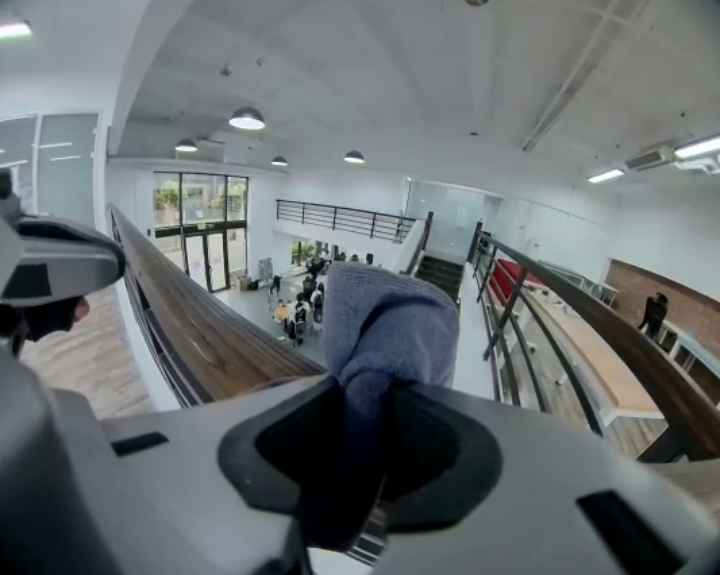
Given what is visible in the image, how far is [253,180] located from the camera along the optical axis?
6795mm

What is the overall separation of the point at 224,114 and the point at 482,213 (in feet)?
27.20

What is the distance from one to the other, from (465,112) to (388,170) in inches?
105.70

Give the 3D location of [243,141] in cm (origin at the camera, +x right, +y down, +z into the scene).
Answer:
(-319.6, -398.1, 437.2)

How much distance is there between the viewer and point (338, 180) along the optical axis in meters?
6.65

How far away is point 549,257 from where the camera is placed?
4027 millimetres

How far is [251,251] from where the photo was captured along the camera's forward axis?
789.2 centimetres

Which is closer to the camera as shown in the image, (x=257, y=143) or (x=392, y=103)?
(x=392, y=103)

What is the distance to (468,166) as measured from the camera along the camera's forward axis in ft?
15.03

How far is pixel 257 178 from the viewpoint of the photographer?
22.679 ft

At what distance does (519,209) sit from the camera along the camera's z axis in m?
4.75

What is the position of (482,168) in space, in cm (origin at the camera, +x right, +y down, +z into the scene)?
(325.6, -313.0, 440.9)

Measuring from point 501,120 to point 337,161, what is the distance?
4.81 m

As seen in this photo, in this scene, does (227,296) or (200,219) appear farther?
(227,296)

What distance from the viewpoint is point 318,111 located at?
405.2 cm

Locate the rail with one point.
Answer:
(196, 330)

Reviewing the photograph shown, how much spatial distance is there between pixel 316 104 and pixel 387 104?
5.460 ft

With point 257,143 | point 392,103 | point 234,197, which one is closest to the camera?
point 392,103
